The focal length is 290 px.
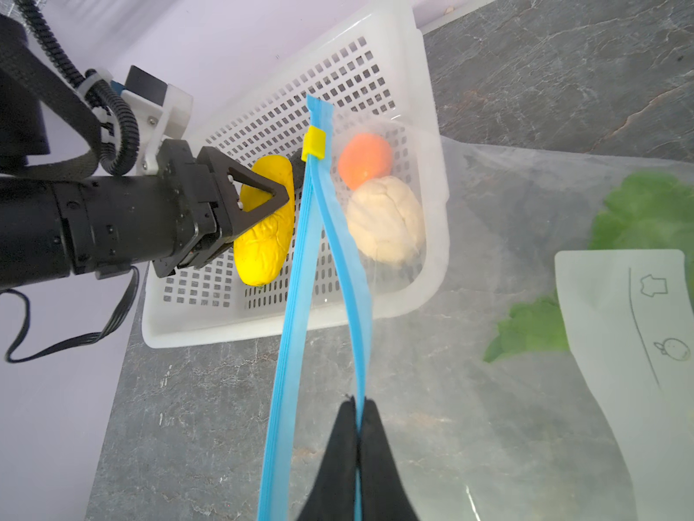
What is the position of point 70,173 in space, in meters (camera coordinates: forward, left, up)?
(0.173, 0.160, 0.047)

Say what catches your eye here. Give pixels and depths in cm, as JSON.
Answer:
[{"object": "basket", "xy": [214, 331], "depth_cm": 26.5}, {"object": "bag", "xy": [498, 450], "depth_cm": 22.0}, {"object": "zipper", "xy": [356, 315], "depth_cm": 9.8}]

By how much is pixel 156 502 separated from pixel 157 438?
0.07 metres

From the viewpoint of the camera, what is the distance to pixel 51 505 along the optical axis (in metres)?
0.50

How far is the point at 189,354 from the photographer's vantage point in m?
0.46

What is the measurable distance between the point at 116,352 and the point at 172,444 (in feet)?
0.86

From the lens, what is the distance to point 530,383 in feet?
0.72

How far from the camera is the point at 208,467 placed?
37.8 cm

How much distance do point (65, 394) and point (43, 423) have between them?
4.2cm

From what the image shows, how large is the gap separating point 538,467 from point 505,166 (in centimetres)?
22.6

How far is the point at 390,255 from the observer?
0.773ft

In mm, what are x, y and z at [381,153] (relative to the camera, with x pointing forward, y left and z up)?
(293, -36, 102)

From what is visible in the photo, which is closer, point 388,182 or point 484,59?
point 388,182

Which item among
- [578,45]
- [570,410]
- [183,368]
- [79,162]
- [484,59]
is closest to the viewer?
[79,162]

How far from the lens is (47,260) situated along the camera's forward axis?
6.33 inches

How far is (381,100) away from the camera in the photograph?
0.32 m

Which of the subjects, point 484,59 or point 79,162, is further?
point 484,59

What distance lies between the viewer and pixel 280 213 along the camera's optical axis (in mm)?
273
